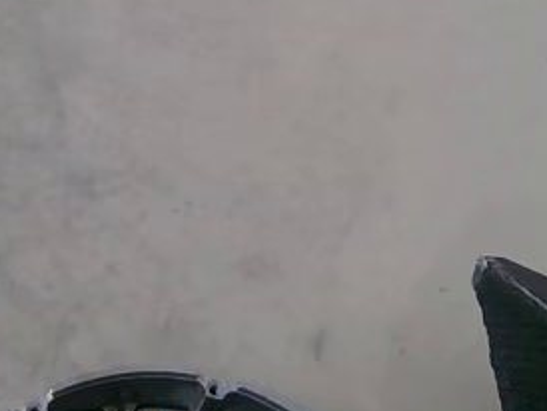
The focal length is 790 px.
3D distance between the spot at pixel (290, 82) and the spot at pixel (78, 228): 6.4 cm.
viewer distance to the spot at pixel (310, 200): 18.4 cm.
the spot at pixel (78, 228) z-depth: 17.2 cm.
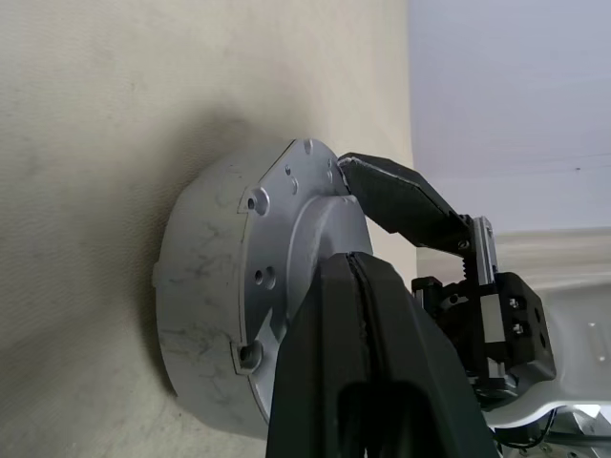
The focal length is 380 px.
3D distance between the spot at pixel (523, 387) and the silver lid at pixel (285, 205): 11.9 cm.
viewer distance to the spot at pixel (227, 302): 7.9 cm.
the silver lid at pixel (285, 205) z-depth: 9.8 cm.
